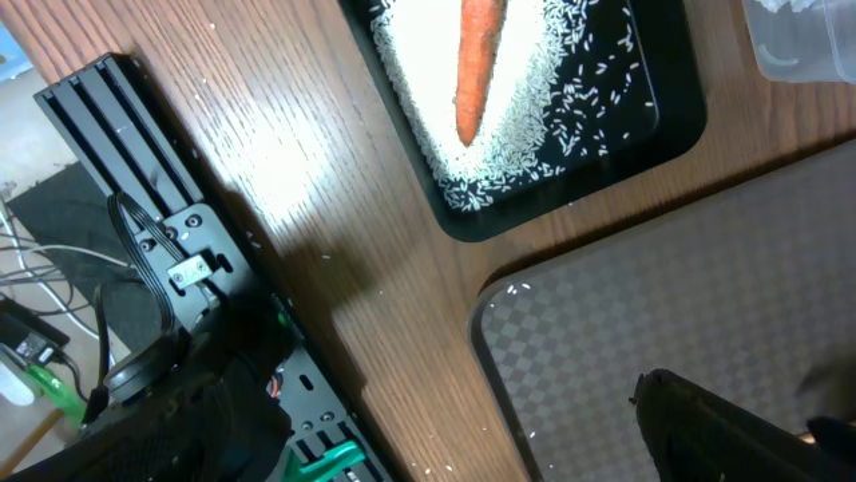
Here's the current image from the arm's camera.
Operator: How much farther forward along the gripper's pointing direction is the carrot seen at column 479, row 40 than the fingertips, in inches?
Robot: around 9in
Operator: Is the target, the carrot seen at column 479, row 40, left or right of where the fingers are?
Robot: right
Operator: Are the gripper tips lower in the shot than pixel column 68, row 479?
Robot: no
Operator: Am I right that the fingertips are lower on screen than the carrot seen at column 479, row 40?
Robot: yes
